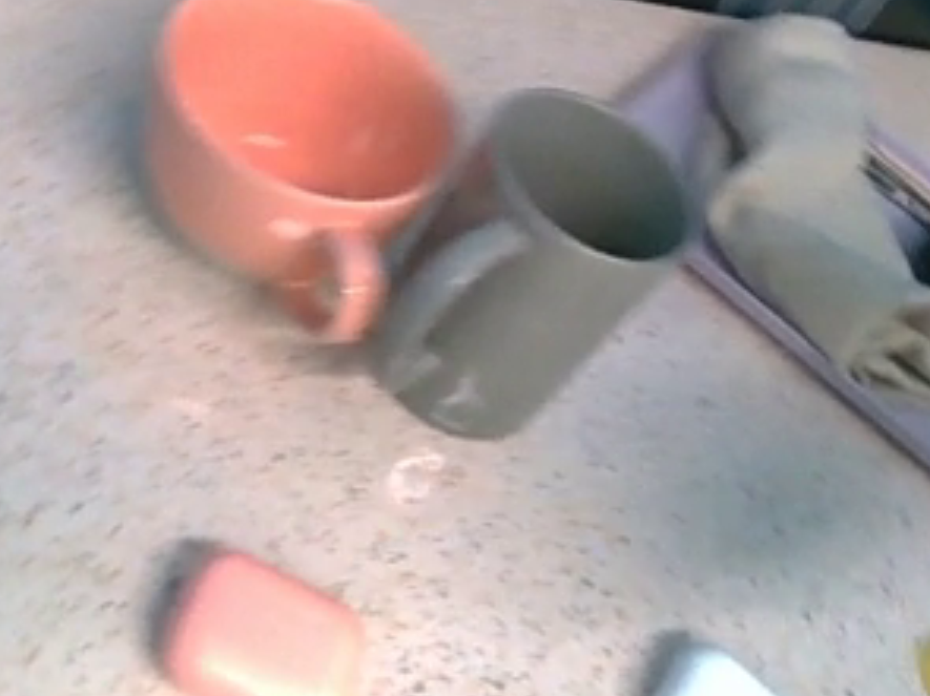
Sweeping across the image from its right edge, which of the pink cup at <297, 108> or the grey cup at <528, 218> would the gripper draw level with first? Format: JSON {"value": "the grey cup"}
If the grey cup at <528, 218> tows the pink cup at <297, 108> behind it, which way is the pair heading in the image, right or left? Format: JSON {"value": "right"}
